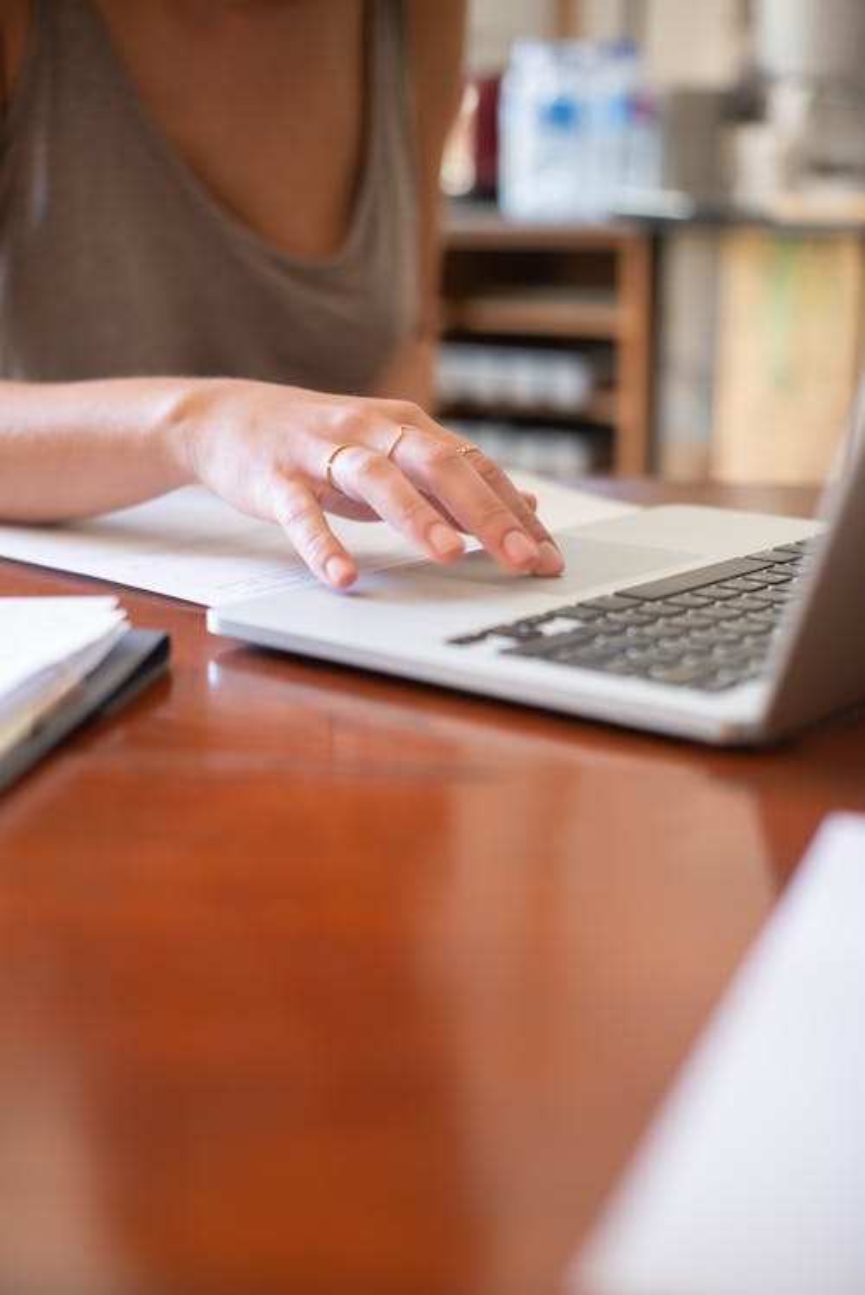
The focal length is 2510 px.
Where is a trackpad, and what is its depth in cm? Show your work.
Position in the image: (576, 567)
Endpoints: (390, 578), (704, 561)
Size in pixels = sqrt((704 - 390)**2 + (578 - 561)**2) = 314 px
Physical size ~ 13.3 cm
Distance from the camera = focal length * physical size / size in pixels = 2510 * 13.3 / 314 = 106.3 cm
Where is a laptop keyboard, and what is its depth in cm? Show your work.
Position in the image: (670, 623)
Endpoints: (448, 640), (794, 595)
Size in pixels = sqrt((794 - 448)**2 + (640 - 595)**2) = 349 px
Physical size ~ 13.2 cm
Distance from the camera = focal length * physical size / size in pixels = 2510 * 13.2 / 349 = 94.9 cm
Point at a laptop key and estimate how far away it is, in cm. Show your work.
Position in the image: (694, 578)
Endpoints: (616, 595), (767, 562)
Size in pixels = sqrt((767 - 616)**2 + (595 - 562)**2) = 155 px
Physical size ~ 6.3 cm
Distance from the camera = focal length * physical size / size in pixels = 2510 * 6.3 / 155 = 102.0 cm
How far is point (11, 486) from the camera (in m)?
1.186
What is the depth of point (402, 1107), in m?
0.677
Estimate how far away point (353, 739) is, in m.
0.896
